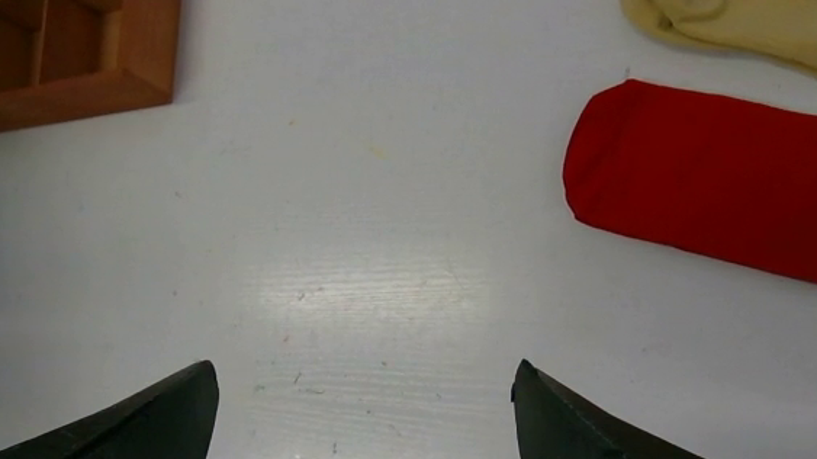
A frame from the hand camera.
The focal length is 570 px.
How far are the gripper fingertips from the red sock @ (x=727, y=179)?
The straight-line distance between the gripper tips and the red sock @ (x=727, y=179) is 23.5 centimeters.
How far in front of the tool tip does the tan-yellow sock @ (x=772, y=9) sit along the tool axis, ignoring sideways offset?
Projected onto the approach axis, the distance from the fingertips to the tan-yellow sock @ (x=772, y=9) comes to 20.9 centimeters.
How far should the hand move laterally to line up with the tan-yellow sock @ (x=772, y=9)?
The left/right displacement of the tan-yellow sock @ (x=772, y=9) relative to the tool tip is 19.4 centimeters to the right.
